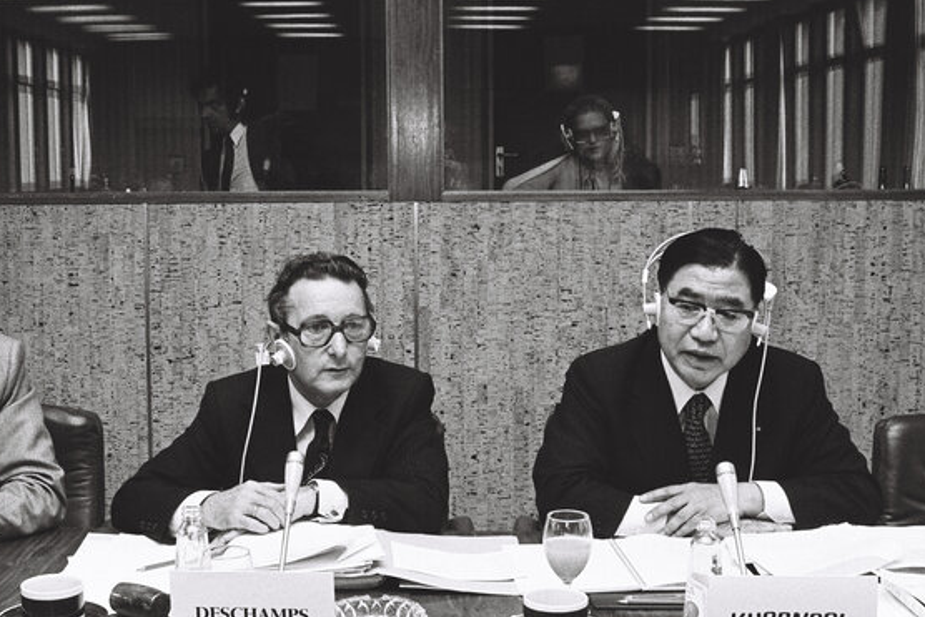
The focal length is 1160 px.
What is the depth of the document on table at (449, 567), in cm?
191.7
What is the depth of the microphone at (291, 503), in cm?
178.2
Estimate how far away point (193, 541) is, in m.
1.745
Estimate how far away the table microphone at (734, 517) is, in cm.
166.0
